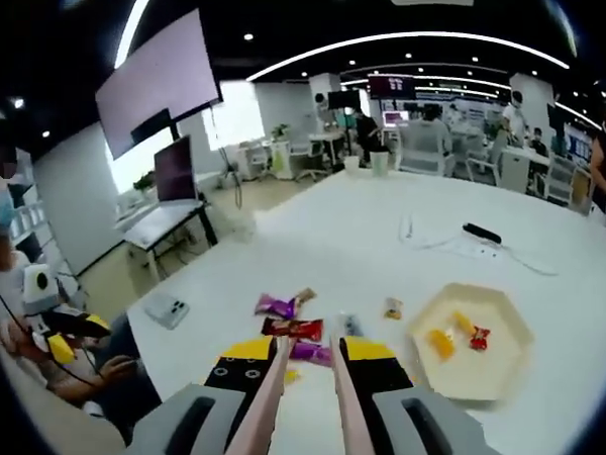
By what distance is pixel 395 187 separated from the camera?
772mm

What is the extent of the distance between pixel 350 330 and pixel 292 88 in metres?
6.590

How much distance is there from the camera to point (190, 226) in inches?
93.89

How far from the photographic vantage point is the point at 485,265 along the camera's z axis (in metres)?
0.322

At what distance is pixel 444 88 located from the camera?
3793 mm

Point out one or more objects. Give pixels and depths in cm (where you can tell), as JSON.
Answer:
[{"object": "purple snack", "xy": [313, 354], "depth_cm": 25.0}, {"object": "table", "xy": [335, 251], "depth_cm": 47.9}, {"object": "tray", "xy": [507, 367]}, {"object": "wrappers", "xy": [284, 306], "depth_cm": 33.8}]

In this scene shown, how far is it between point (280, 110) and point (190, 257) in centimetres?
472.2

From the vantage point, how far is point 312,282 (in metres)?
0.403

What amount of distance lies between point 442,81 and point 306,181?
15.430 feet

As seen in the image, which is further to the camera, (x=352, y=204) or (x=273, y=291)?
(x=352, y=204)

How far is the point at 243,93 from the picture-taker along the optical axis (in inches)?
175.61

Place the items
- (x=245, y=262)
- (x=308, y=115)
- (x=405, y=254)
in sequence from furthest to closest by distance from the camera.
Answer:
1. (x=308, y=115)
2. (x=245, y=262)
3. (x=405, y=254)

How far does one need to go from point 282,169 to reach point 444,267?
12.517 ft

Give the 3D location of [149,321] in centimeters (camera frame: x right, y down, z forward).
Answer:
(-35.1, 20.6, 36.0)

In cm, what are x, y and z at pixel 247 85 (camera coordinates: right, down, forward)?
(-141.8, -364.2, 446.8)

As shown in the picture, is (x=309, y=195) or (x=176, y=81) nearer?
(x=176, y=81)

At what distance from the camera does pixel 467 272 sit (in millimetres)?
325

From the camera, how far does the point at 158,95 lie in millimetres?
464
